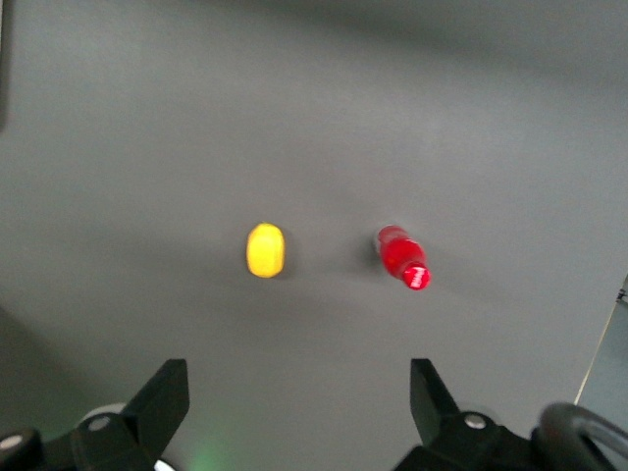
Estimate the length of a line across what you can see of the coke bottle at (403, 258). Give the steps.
Physical size ≈ 5.1 cm
Endpoints: (389, 273), (418, 243)
Size in the image = √((418 - 389)² + (273 - 243)²) = 42 px
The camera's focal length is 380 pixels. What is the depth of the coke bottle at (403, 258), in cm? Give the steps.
Depth = focal length × physical size / size in the image = 380 × 5.1 / 42 = 46.1 cm
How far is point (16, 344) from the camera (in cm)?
61.6
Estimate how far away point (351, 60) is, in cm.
52.1
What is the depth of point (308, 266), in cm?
57.9
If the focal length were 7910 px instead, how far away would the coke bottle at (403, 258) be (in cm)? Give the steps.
Depth = focal length × physical size / size in the image = 7910 × 5.1 / 42 = 960.5 cm
